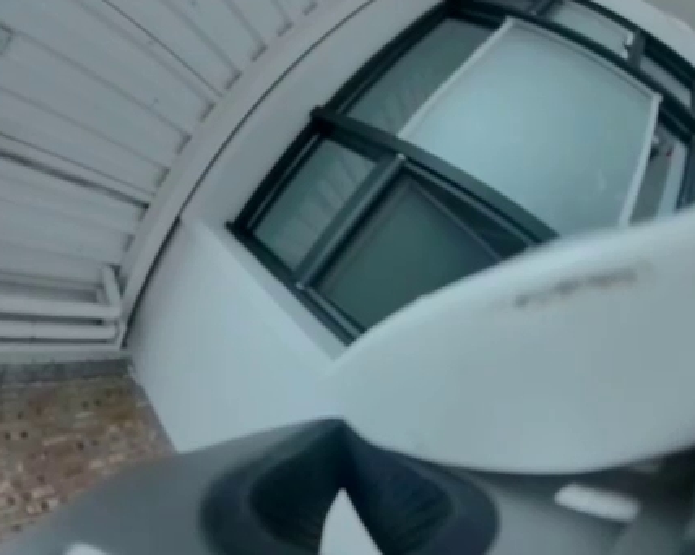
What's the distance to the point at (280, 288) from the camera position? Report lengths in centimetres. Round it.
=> 121cm
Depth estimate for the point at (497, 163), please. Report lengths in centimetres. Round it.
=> 111cm
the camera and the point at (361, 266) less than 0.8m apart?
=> no
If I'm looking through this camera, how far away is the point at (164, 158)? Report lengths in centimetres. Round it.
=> 122cm
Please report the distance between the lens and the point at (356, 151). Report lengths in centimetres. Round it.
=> 149cm
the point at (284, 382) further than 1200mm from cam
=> no
